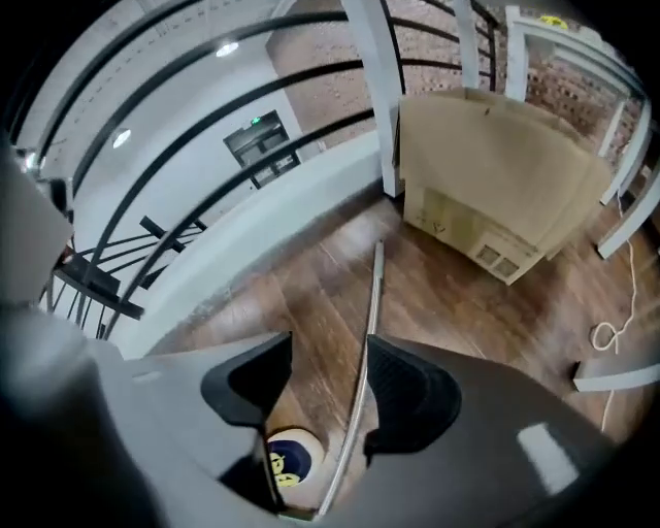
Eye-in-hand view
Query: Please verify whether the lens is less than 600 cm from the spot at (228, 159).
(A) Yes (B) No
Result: A
